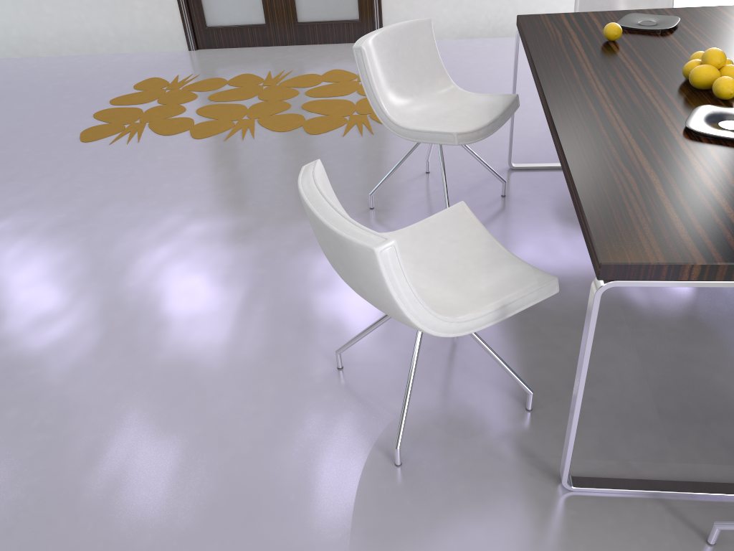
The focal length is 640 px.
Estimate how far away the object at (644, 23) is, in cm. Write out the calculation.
Edges: (618, 21), (677, 25)
Actual size ≈ 25.2 cm
Apparent size = √((677 - 618)² + (25 - 21)²) = 59 px
Distance = focal length · actual size / apparent size = 640 · 25.2 / 59 = 273.4 cm
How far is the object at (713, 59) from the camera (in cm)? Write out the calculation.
Edges: (701, 59), (726, 59)
Actual size ≈ 8.4 cm
Apparent size = 726 - 701 = 25 px
Distance = focal length · actual size / apparent size = 640 · 8.4 / 25 = 215.0 cm
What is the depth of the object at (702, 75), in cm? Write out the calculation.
Edges: (688, 76), (720, 76)
Actual size ≈ 10.4 cm
Apparent size = 720 - 688 = 32 px
Distance = focal length · actual size / apparent size = 640 · 10.4 / 32 = 208.0 cm
